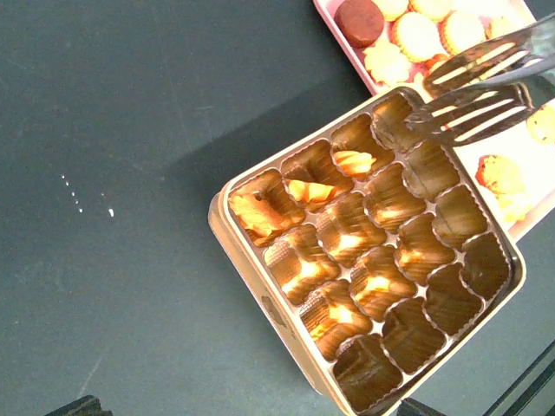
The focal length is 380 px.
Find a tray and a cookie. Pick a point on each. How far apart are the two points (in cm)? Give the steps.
Tray: pixel (385, 269), depth ≈ 28.4 cm
Cookie: pixel (360, 19), depth ≈ 32.4 cm
Difference across the image ≈ 20.9 cm
Depth difference = 32.4 - 28.4 = 4.0 cm
Distance = sqrt(difference across the image^2 + depth difference^2) = sqrt(20.9^2 + 4.0^2) = 21.3 cm
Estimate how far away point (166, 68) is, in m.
0.292
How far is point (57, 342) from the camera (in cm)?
24.7
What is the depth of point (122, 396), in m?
0.253
